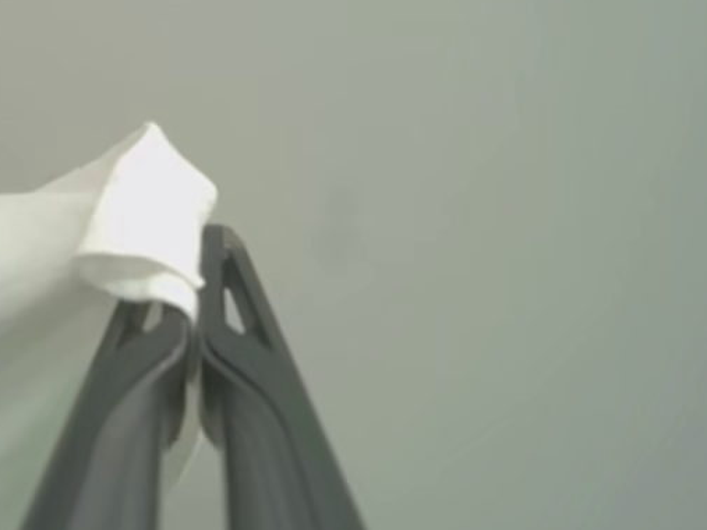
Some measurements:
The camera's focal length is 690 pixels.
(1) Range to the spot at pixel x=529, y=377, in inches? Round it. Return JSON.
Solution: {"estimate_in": 16}
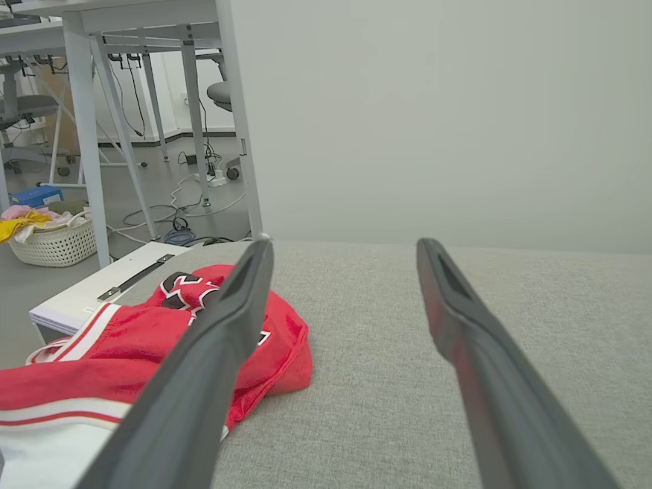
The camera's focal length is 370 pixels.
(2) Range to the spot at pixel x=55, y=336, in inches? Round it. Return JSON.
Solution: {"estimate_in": 29}
